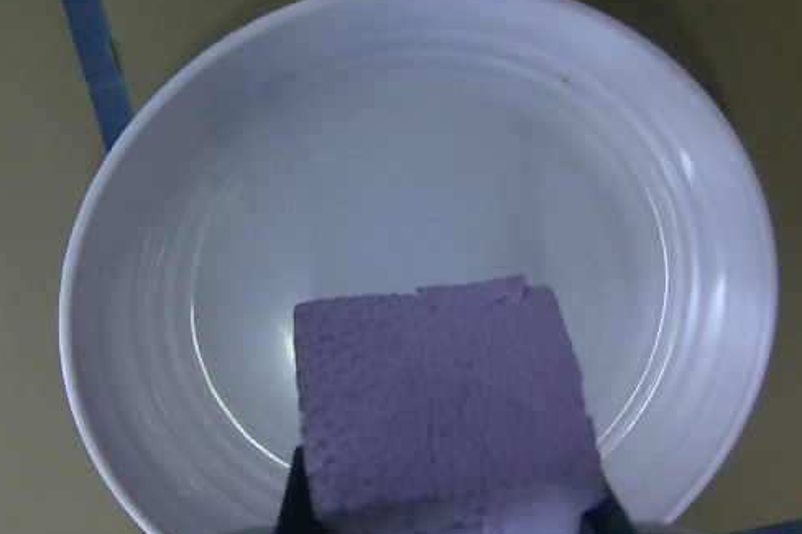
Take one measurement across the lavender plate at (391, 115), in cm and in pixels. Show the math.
Real size: about 19.3 cm
Edge pixels: (59, 293), (771, 228)
Size in pixels = sqrt((771 - 59)^2 + (293 - 228)^2) = 715 px
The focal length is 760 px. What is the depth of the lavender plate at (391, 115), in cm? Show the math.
Distance = focal length * real size / size in pixels = 760 * 19.3 / 715 = 20.5 cm
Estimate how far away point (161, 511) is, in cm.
22.4
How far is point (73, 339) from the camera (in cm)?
20.2
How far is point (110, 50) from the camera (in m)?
0.207
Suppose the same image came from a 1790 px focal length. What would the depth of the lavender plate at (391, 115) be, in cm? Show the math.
Distance = focal length * real size / size in pixels = 1790 * 19.3 / 715 = 48.3 cm
